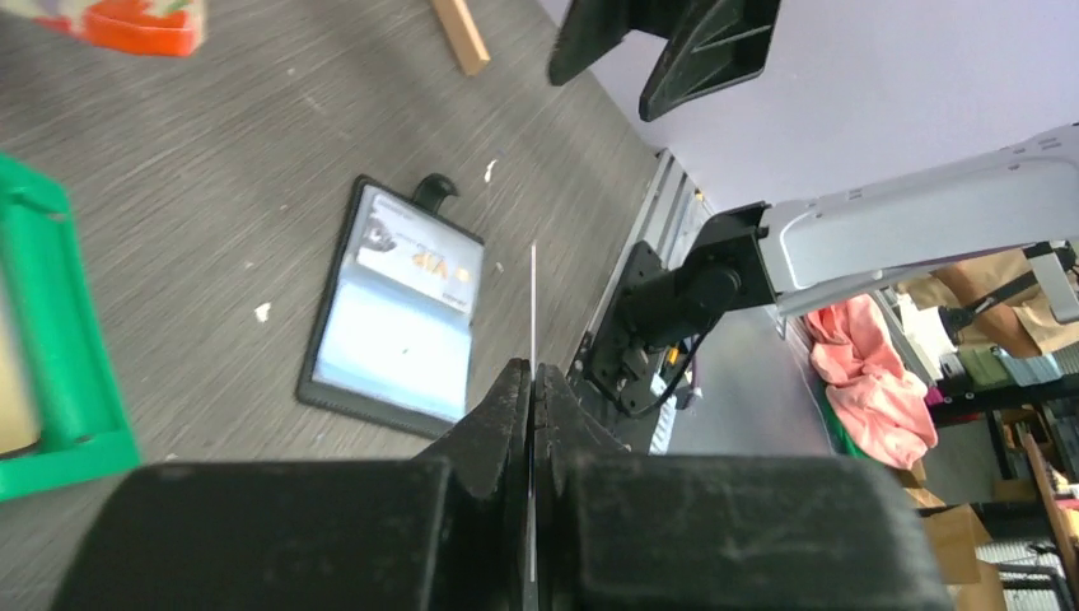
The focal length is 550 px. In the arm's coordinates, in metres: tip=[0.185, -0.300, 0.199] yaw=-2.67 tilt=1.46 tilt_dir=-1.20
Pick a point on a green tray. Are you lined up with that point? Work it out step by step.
Green tray: at (88, 451)
Where the gripper would land if it went straight down: (282, 491)
Error right in the image ≈ -0.081 m
Error up in the image ≈ -0.008 m, after correcting for the viewing angle (in raw pixels, the point is above the landing spot)
Image right, in the arm's axes = (cos(yaw), sin(yaw)) = (cos(-2.67), sin(-2.67)) = (-0.891, -0.454)
Image up, in the arm's axes = (-sin(yaw), cos(yaw)) = (0.454, -0.891)
Move = error right × image right + error up × image up = -0.081 × (-0.891, -0.454) + (-0.008) × (0.454, -0.891) = (0.069, 0.044) m
Target = tip + move = (0.185, -0.300) + (0.069, 0.044) = (0.254, -0.256) m
Length of the move = √(0.069² + 0.044²) = 0.082 m
Lined up (within 0.02 m)? 0.082 ≥ 0.02, so no
